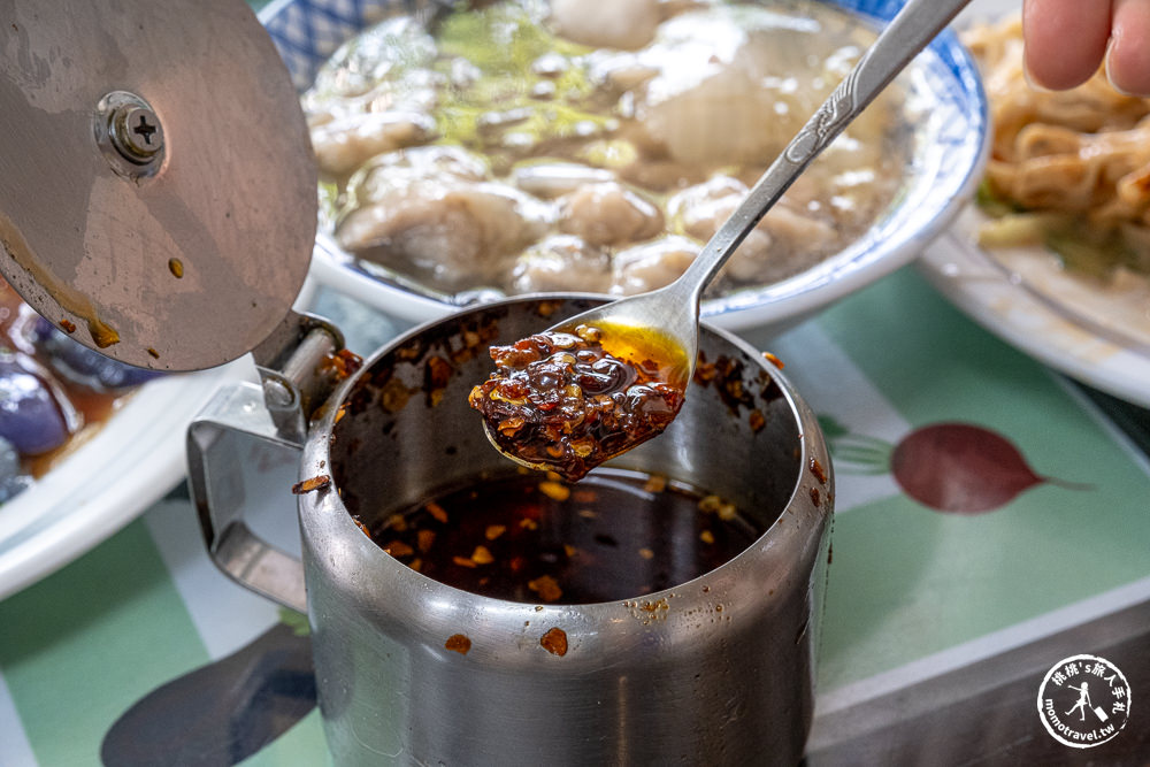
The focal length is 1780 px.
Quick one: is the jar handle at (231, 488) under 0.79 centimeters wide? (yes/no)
no

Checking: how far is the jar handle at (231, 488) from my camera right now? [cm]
It's roughly 29.0 centimeters from the lens.

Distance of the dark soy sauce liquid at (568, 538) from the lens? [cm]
29.0 centimeters, roughly.

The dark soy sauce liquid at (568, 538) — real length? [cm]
6.3 centimeters.

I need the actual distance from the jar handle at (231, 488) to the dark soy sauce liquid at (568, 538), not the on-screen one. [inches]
Close to 2.2 inches.

